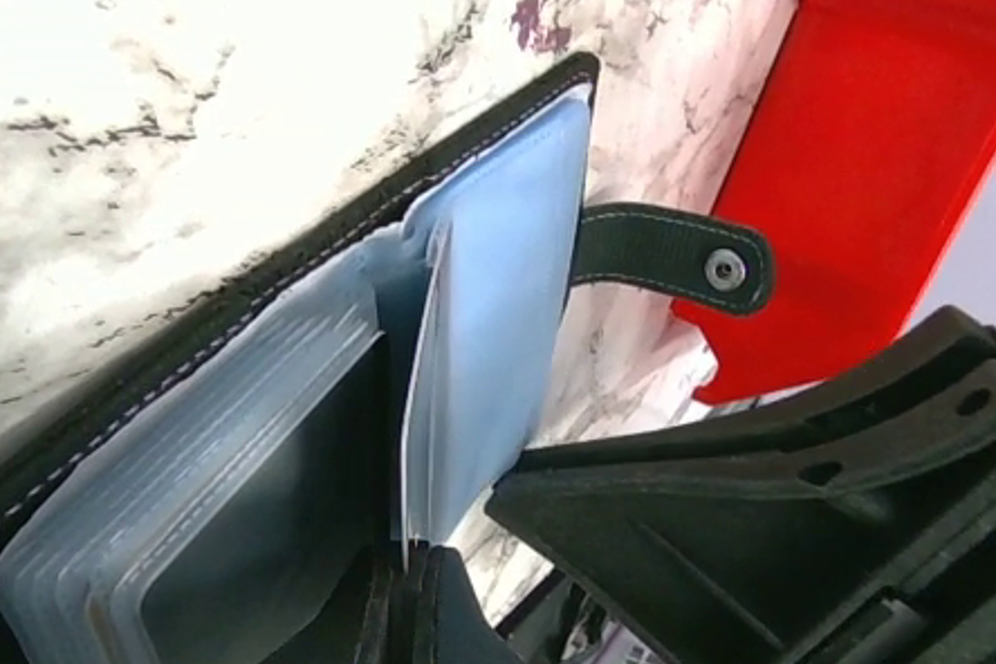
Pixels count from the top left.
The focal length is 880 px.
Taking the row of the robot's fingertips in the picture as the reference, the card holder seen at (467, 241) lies above it.
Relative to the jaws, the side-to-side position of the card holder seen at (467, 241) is 1.0 cm to the right.
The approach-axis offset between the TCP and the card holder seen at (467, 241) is 4.6 cm.
